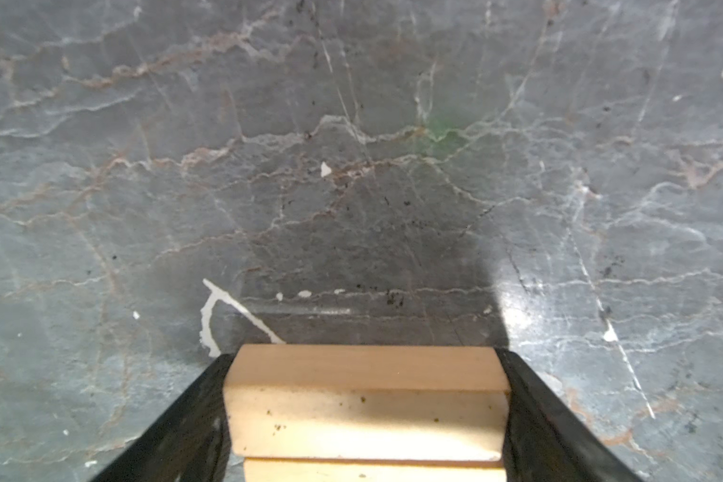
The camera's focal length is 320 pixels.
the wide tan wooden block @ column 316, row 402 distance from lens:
0.08 m
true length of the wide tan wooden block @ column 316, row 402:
0.07 m
